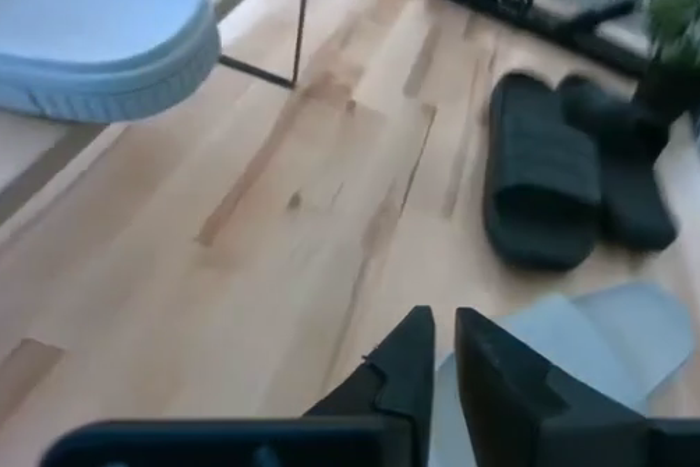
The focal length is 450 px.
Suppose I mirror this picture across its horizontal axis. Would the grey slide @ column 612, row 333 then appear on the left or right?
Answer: right
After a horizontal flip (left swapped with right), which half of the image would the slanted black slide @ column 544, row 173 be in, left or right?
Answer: left
